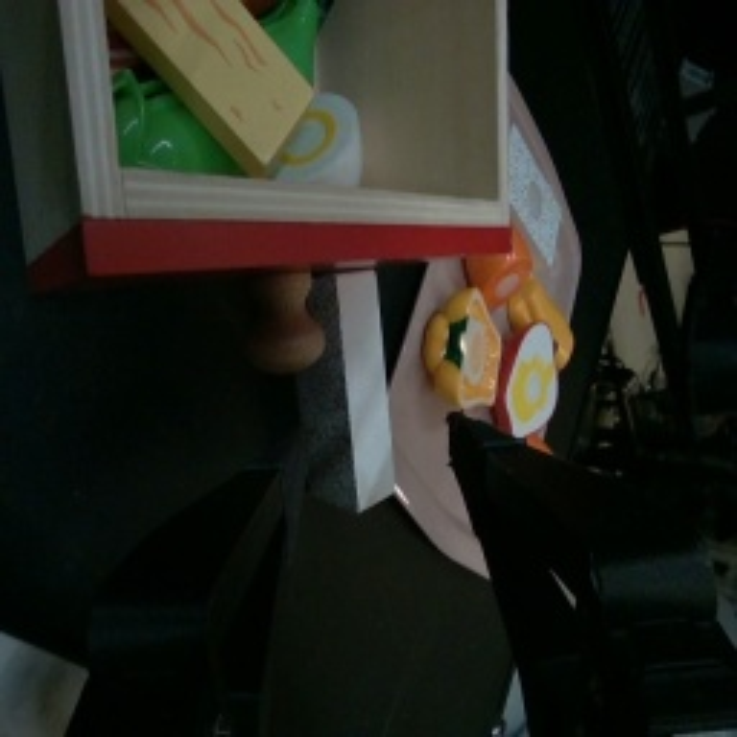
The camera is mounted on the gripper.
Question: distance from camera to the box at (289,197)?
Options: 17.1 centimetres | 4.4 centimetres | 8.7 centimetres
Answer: 8.7 centimetres

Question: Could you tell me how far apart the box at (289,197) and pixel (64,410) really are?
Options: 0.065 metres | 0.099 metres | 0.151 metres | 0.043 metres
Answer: 0.099 metres

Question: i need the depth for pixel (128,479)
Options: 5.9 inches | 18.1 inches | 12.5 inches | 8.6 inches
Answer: 5.9 inches

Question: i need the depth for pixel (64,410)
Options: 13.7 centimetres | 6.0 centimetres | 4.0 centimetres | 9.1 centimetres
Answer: 13.7 centimetres

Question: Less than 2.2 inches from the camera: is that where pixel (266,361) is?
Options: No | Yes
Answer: No

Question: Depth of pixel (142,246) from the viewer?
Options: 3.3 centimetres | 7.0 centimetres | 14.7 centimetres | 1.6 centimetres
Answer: 7.0 centimetres

